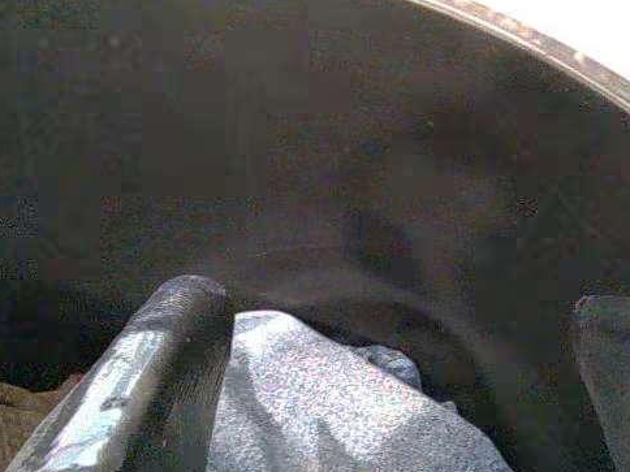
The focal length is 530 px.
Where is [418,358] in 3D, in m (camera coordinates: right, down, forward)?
(0.047, 0.056, 0.234)

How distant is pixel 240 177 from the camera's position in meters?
0.202

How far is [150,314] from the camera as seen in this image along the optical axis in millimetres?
80

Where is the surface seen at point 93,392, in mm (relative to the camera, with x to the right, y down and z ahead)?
(-27, 19, 65)

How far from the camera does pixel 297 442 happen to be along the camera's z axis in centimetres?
23.7

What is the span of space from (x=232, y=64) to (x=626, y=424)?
0.141m

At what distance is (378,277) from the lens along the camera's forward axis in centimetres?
21.9

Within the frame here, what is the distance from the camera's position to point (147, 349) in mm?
71

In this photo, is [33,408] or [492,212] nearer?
[492,212]

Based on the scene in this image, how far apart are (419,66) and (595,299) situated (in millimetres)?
77

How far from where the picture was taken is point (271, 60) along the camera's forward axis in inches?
6.28

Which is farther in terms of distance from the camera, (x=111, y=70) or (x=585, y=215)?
(x=111, y=70)

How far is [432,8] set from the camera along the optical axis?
0.127 metres

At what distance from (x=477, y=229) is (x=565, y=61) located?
65 millimetres

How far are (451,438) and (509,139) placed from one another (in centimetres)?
13.8

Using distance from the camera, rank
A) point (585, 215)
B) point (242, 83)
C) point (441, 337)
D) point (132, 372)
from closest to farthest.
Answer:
point (132, 372)
point (585, 215)
point (242, 83)
point (441, 337)

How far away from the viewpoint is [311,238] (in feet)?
0.714

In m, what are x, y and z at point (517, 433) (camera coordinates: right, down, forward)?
(0.081, 0.080, 0.202)

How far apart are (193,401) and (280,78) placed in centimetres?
11.4

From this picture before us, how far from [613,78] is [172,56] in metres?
0.124

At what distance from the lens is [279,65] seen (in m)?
0.160

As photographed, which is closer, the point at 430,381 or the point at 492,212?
the point at 492,212

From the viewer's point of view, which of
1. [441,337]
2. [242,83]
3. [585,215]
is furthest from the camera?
[441,337]
